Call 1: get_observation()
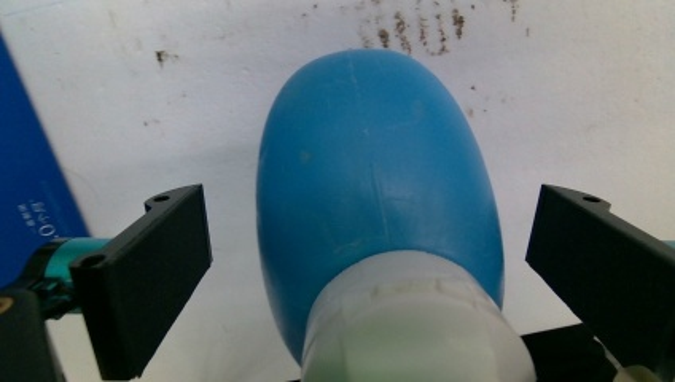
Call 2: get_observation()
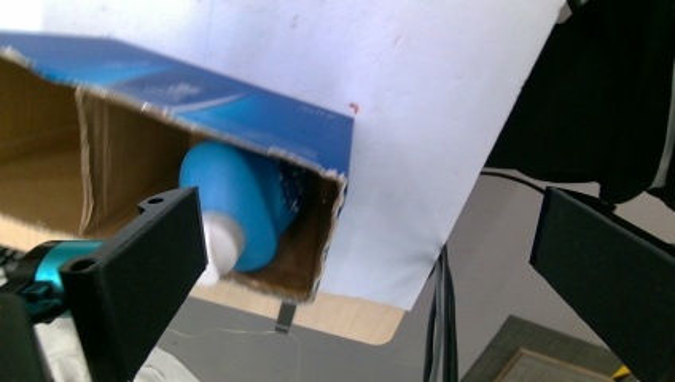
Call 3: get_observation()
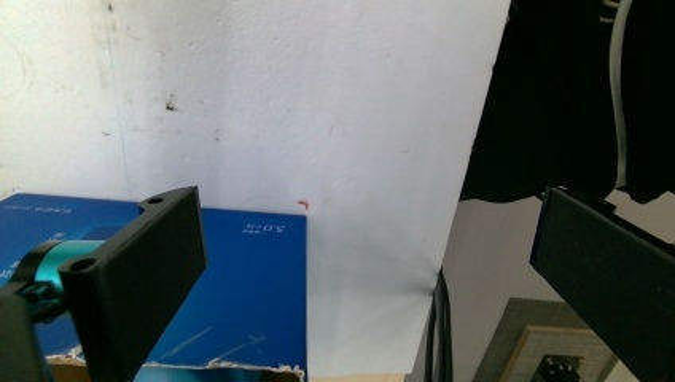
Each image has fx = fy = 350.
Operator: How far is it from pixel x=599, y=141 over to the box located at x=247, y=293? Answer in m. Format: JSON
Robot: {"result_m": 0.408}
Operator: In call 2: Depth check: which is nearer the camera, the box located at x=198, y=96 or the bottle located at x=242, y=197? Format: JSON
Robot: {"result": "bottle"}
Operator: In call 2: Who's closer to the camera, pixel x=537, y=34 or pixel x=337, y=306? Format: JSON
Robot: {"result": "pixel x=537, y=34"}
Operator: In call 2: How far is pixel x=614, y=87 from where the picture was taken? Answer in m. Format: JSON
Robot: {"result_m": 0.385}
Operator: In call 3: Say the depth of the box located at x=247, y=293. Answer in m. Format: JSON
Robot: {"result_m": 0.213}
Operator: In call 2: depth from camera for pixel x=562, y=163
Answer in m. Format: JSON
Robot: {"result_m": 0.437}
